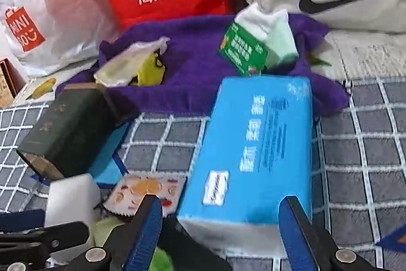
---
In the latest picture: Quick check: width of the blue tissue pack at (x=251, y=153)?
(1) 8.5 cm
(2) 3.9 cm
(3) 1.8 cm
1
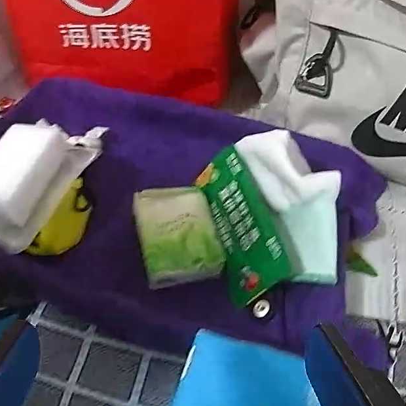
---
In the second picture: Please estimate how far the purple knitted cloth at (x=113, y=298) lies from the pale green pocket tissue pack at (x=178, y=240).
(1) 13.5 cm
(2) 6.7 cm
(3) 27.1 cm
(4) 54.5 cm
2
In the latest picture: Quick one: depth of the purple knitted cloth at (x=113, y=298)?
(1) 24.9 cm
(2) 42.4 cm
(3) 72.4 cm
1
